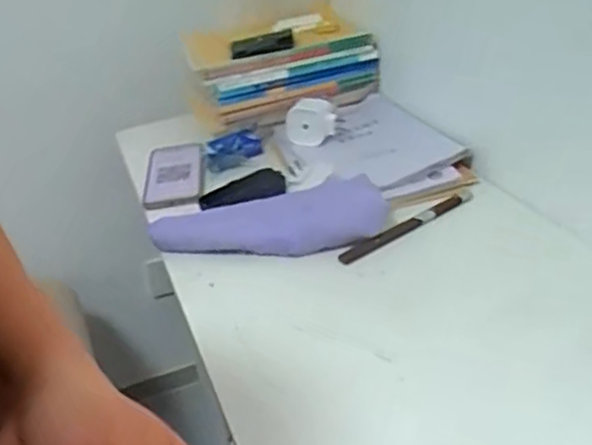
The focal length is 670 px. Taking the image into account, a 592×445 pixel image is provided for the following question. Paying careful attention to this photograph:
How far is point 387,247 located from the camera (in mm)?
717

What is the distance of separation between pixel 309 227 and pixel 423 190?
159 millimetres

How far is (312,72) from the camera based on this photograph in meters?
0.977

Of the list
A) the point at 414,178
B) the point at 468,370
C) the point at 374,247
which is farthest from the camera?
the point at 414,178

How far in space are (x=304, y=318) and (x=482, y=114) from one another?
744mm

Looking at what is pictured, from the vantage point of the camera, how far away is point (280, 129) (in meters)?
1.013

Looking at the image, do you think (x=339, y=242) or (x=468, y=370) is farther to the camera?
(x=339, y=242)

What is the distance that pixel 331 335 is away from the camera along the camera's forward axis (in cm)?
62.2

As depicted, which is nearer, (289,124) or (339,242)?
(339,242)

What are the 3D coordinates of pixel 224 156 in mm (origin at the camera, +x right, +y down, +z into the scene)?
(-100, -92, 925)

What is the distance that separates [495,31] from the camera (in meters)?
0.971

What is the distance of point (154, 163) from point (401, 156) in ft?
1.143

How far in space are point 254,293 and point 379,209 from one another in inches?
6.53

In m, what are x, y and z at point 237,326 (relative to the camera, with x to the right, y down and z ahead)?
(-0.056, 0.099, 0.638)

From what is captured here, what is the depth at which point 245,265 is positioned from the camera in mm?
716

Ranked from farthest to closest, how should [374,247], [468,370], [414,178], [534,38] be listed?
[534,38] > [414,178] > [374,247] > [468,370]

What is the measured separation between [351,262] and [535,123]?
24.74 inches

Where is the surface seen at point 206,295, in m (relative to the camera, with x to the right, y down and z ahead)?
(-0.094, 0.077, 0.695)

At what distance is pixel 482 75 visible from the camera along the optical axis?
1122 millimetres

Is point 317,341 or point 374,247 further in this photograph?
point 374,247

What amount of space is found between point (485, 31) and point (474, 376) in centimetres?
58.9

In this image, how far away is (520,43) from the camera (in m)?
0.970

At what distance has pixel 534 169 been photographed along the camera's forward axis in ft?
4.193
